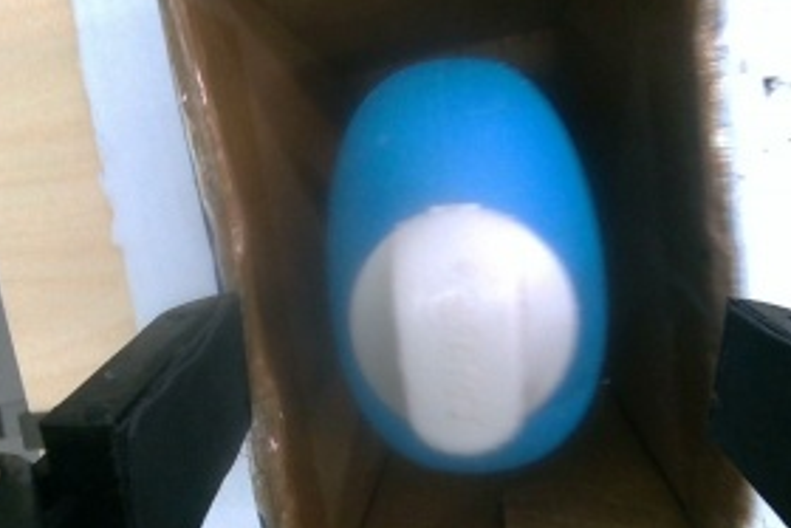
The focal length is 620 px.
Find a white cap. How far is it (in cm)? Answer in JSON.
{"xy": [461, 331], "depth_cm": 8.2}
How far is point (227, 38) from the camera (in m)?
0.134
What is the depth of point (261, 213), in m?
0.137
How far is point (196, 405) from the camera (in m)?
0.081
